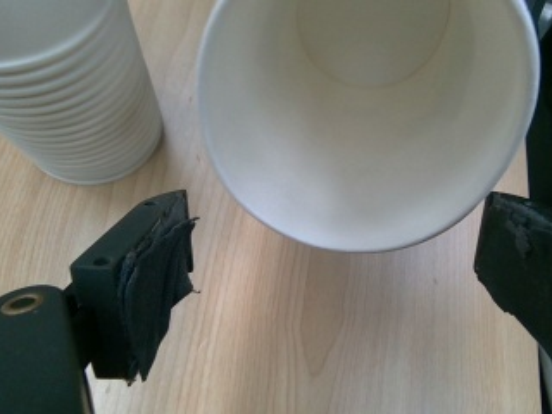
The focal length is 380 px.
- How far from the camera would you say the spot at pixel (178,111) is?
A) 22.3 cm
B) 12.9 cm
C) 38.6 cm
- A)
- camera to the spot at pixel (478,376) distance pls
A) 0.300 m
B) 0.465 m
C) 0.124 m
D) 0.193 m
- D)
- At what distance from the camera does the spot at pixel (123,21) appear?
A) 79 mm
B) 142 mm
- B)
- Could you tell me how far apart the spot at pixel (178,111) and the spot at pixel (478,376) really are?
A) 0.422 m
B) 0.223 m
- B)
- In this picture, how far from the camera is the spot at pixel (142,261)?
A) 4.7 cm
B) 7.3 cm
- B)
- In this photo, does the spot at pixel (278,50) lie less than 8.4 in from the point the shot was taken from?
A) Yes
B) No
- A)
